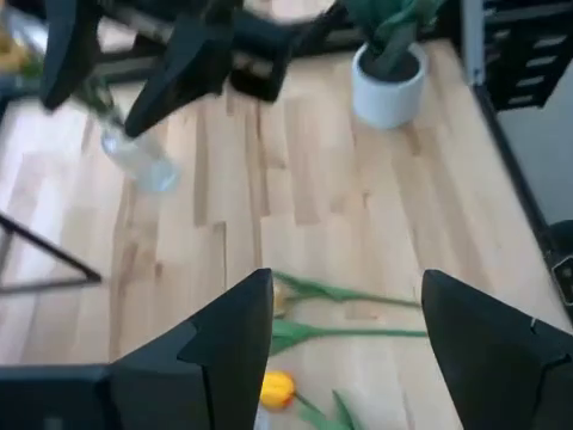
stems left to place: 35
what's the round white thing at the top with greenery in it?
a plant pot
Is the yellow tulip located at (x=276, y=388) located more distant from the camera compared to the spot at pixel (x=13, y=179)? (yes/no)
no
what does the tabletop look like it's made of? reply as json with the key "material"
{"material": "wood"}
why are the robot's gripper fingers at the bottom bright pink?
they aren't pink, the gripper fingers at the bottom are black.
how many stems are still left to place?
35 stems
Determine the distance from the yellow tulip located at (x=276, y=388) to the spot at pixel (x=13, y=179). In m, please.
around 0.506 metres
